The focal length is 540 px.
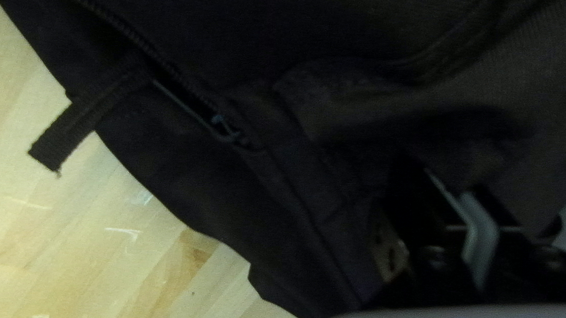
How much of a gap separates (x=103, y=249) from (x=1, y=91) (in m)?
0.100

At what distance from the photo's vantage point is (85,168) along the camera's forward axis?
0.236 meters

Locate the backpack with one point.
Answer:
(348, 15)

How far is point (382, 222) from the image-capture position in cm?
14.5

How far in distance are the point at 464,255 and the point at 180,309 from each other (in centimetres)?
22.9

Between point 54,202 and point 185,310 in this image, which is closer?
point 54,202

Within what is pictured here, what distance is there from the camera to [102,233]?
0.259m

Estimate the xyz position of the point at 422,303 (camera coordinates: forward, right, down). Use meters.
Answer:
(0.104, 0.026, 0.028)

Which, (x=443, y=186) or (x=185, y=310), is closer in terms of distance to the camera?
(x=443, y=186)

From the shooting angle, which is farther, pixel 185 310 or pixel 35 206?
pixel 185 310

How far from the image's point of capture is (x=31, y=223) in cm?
23.8

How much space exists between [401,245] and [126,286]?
0.656 ft

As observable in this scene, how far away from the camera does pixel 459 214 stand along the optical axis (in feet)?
0.416

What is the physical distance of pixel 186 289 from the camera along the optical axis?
0.308m

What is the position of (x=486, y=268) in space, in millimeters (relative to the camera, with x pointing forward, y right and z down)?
(127, 46, 25)

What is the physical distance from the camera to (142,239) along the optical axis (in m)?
0.273

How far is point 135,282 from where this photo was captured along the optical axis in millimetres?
286
